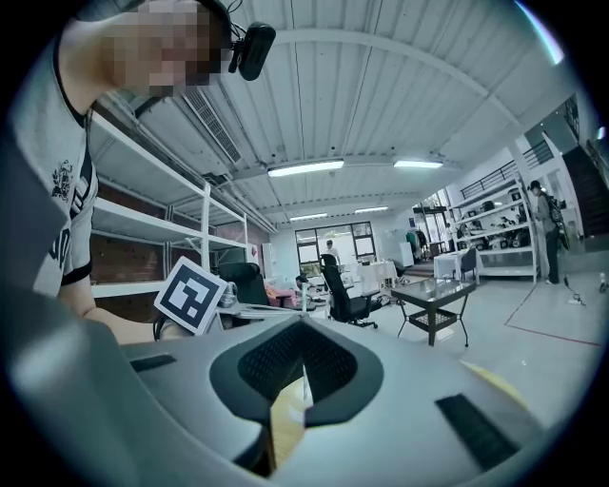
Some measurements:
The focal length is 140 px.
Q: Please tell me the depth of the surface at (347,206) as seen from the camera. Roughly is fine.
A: The surface at (347,206) has a depth from the camera of 153 inches.
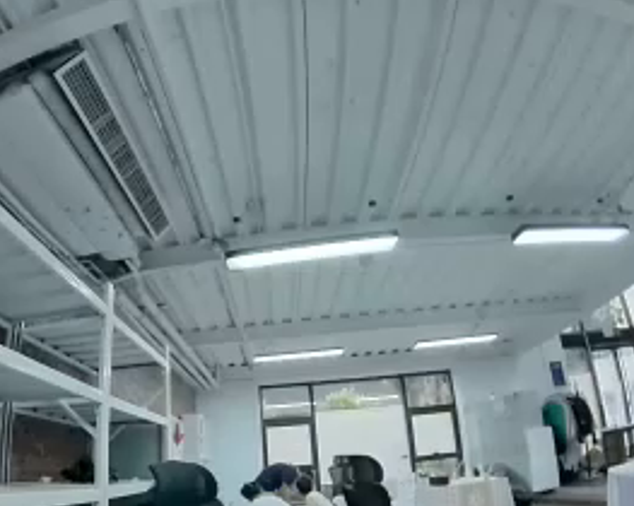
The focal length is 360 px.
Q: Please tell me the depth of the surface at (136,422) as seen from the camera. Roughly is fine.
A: The surface at (136,422) has a depth from the camera of 74 inches.
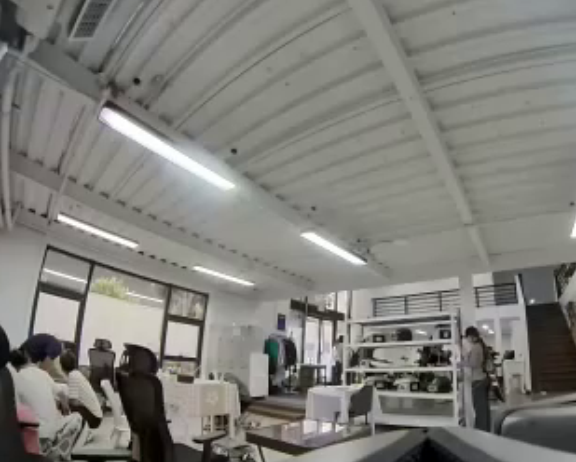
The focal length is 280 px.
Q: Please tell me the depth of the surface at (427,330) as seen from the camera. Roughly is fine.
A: The surface at (427,330) has a depth from the camera of 139 inches.
